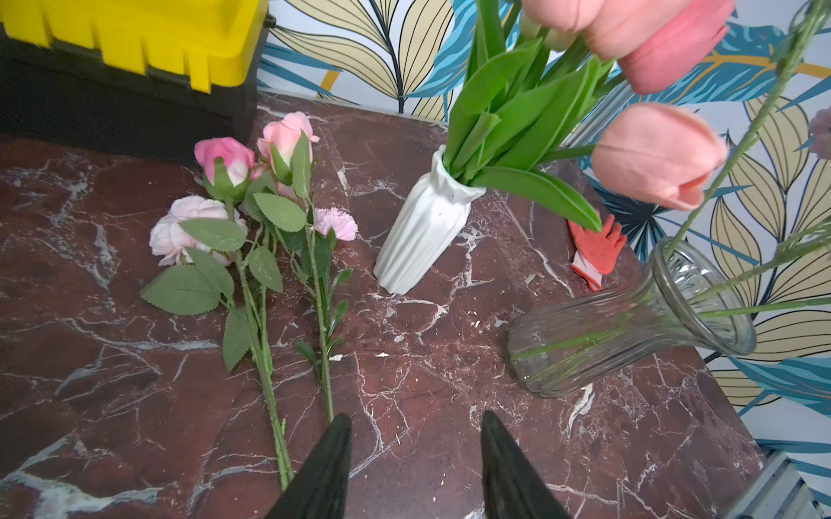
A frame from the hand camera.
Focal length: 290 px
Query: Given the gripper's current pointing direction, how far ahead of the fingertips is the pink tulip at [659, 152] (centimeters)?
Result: roughly 5.6 centimeters
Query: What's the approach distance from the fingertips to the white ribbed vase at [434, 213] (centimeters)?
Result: roughly 18.3 centimeters
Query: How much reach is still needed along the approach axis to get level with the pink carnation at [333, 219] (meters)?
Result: roughly 0.245 meters
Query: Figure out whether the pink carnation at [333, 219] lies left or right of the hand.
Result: left
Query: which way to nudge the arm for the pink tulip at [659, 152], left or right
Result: right
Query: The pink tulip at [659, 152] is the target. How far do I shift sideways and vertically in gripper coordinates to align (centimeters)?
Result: right 9.6 centimeters and up 7.1 centimeters
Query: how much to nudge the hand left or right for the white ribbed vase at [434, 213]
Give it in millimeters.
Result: right 17 millimeters
